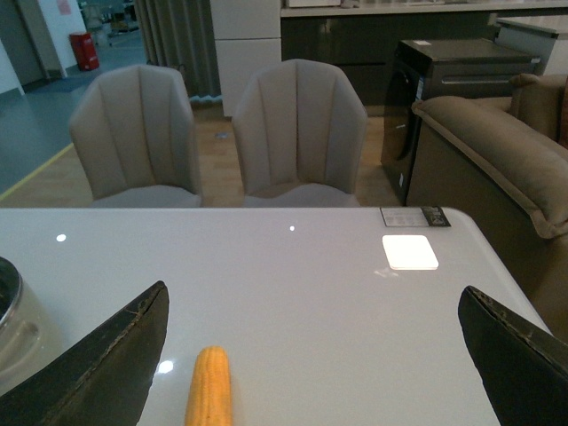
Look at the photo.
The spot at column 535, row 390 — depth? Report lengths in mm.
73 millimeters.
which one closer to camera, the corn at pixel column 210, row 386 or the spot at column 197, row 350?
The corn at pixel column 210, row 386.
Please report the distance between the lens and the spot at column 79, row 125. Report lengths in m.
1.210 meters.
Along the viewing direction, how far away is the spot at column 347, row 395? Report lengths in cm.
43.8 centimeters.
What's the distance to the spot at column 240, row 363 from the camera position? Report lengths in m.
0.472 meters.
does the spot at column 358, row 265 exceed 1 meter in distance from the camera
No.
